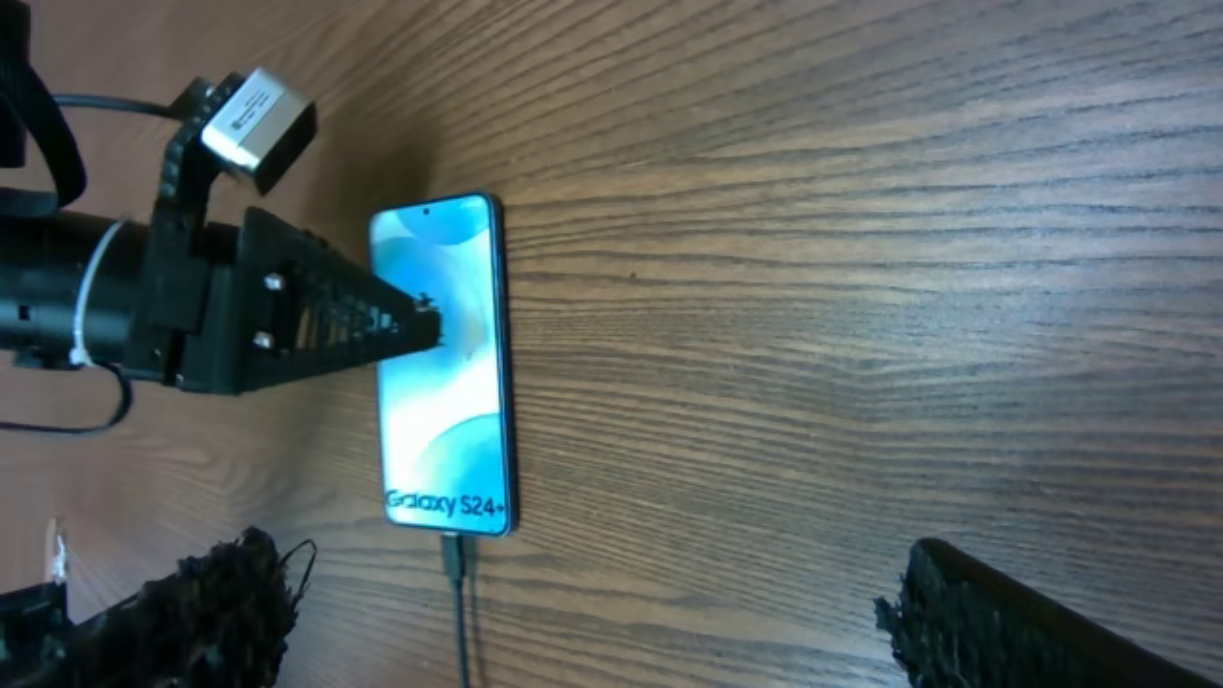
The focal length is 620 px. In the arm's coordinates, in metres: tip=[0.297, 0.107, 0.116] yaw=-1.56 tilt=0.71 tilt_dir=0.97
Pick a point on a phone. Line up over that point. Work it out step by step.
Phone: pixel (434, 239)
Spot straight below the gripper: (837, 436)
Error right in the picture ≈ -0.185 m
Error up in the picture ≈ 0.074 m
Picture right, in the arm's axes = (cos(yaw), sin(yaw)) = (cos(-1.56), sin(-1.56)) = (0.011, -1.000)
Picture up, in the arm's axes = (-sin(yaw), cos(yaw)) = (1.000, 0.011)
Move = error right × picture right + error up × picture up = -0.185 × (0.011, -1.000) + 0.074 × (1.000, 0.011) = (0.072, 0.186) m
Target = tip + move = (0.297, 0.107) + (0.072, 0.186) = (0.369, 0.293) m
Distance to move = √(0.072² + 0.186²) = 0.199 m
Lined up to begin with (within 0.02 m)? 0.199 ≥ 0.02, so no
